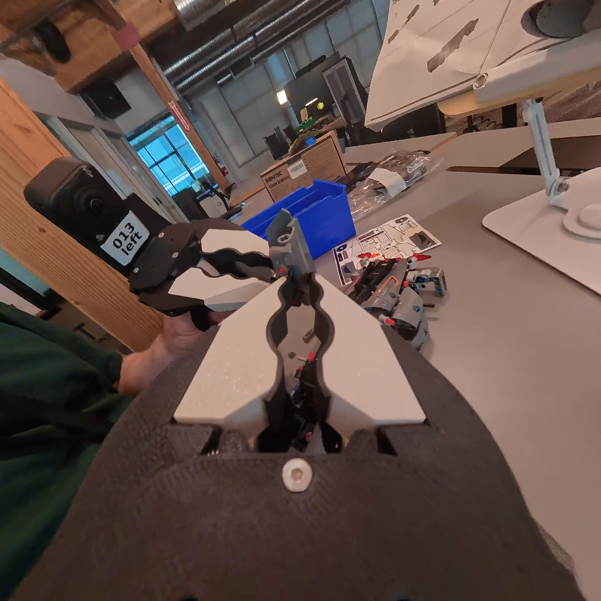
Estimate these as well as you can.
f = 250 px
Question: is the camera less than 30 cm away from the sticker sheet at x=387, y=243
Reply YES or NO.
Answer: NO

